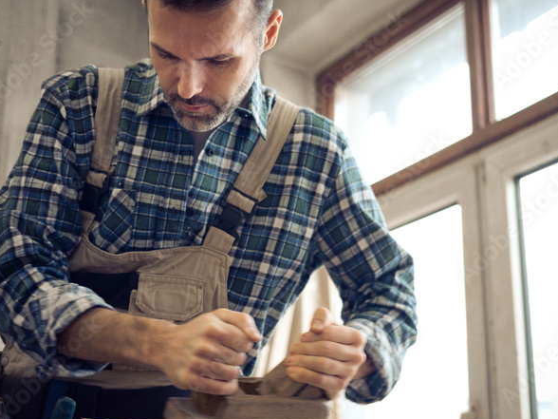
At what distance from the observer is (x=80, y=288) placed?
106cm

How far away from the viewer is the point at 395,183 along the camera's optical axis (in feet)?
8.56

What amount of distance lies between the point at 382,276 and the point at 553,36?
1.25m

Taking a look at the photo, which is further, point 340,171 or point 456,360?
point 456,360

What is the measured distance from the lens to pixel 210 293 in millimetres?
1278

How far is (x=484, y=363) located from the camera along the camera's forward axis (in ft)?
6.78

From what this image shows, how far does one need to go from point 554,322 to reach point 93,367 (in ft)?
4.41

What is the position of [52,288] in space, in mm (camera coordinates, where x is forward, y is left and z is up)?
(1052, 324, -113)

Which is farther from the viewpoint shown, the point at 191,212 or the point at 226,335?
the point at 191,212

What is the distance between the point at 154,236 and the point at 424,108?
163 centimetres

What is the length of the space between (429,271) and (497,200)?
41 cm

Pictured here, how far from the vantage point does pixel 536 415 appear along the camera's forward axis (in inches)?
76.6

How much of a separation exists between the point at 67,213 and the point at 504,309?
4.27ft

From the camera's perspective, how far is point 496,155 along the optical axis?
2202 mm

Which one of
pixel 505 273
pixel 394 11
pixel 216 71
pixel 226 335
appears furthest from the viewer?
pixel 394 11

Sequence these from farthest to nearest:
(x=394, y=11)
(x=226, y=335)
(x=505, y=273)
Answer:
(x=394, y=11)
(x=505, y=273)
(x=226, y=335)

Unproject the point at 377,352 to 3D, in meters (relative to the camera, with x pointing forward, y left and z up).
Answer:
(1.16, -0.16, -0.23)

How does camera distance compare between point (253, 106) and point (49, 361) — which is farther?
point (253, 106)

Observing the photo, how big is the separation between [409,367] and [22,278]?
1.68 meters

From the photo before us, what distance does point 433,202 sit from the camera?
242 cm

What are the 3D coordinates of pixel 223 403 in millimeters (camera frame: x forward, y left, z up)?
(866, 66, -229)

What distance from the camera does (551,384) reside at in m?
1.93

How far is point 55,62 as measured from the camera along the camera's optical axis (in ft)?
10.2
